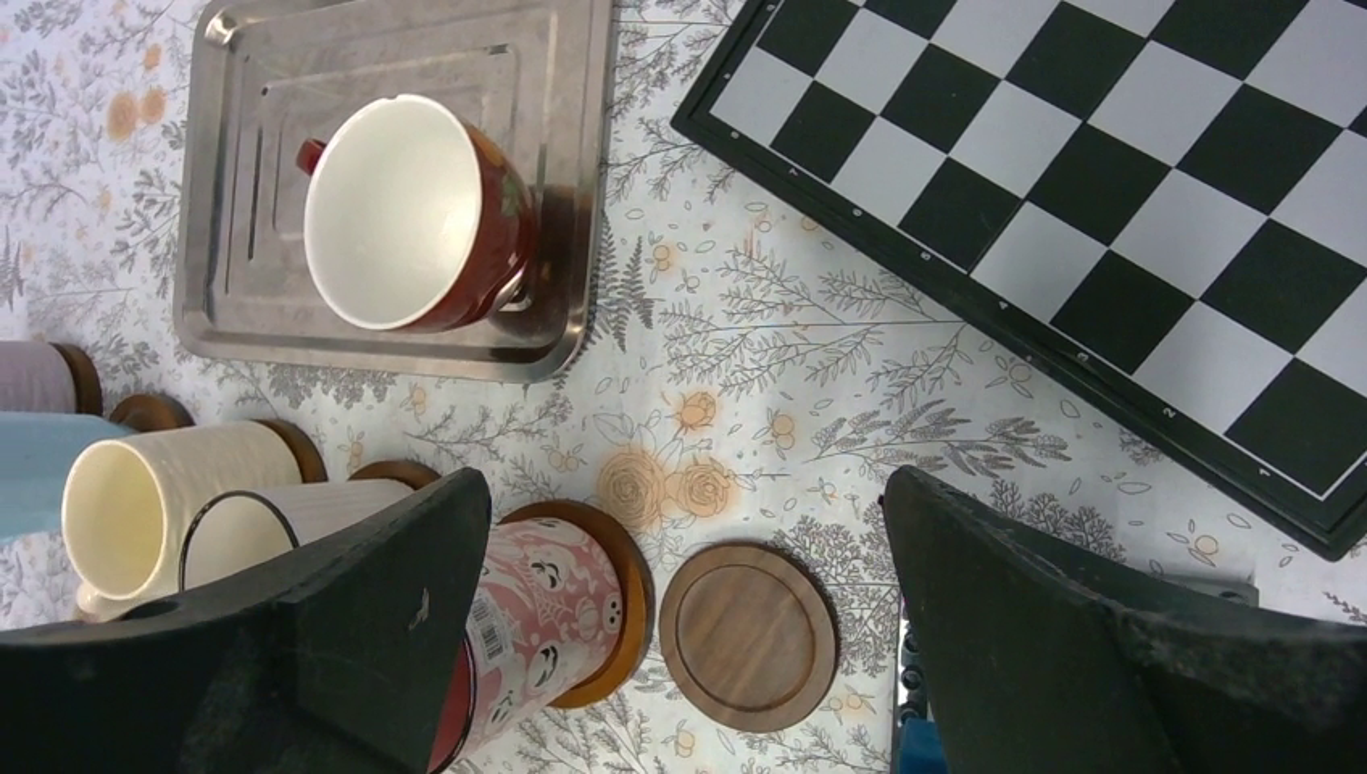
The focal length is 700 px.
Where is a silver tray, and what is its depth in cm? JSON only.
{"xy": [242, 323], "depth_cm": 48.7}
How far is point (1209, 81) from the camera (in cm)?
25.3
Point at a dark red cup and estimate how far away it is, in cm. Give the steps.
Pixel: (411, 218)
Edges: (305, 219), (532, 206)
Size in pixels = √((532 - 305)² + (219 - 206)²) = 227 px
Real size ≈ 11.5 cm
Distance from the camera = focal length × real size / size in pixels = 700 × 11.5 / 227 = 35.5 cm
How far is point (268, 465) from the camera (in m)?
0.426
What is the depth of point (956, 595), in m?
0.109
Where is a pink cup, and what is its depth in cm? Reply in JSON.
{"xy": [540, 621], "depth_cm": 28.8}
